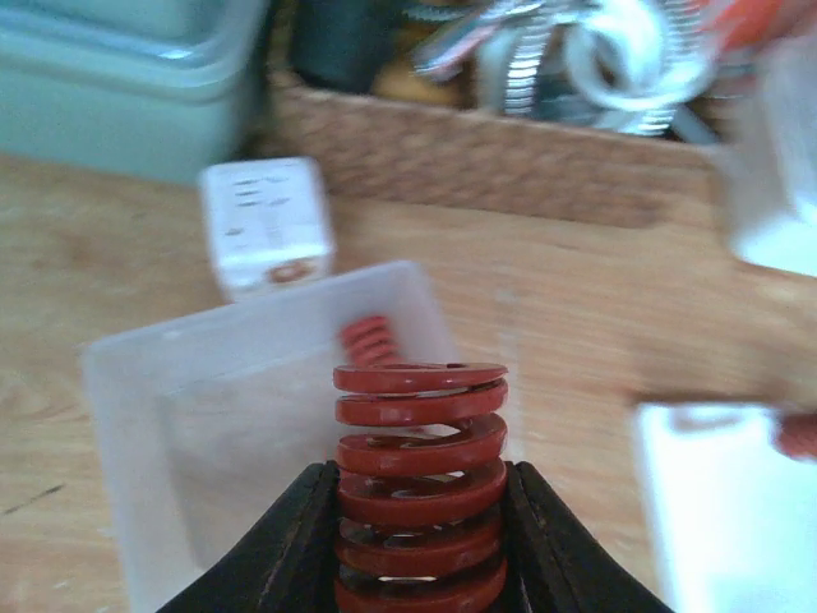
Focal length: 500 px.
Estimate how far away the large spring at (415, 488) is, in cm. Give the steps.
Physical size ≈ 2.7 cm
Opposite edges: (338, 488), (503, 488)
Size in the image = 503 − 338 = 165 px
Distance = focal length × physical size / size in the image = 500 × 2.7 / 165 = 8.2 cm
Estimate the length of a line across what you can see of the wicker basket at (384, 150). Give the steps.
Physical size ≈ 24.8 cm
Opposite edges: (276, 121), (672, 202)
Size in the image = √((672 − 276)² + (202 − 121)²) = 404 px
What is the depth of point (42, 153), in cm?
27.8
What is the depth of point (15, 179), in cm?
28.3
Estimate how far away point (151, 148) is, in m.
0.258
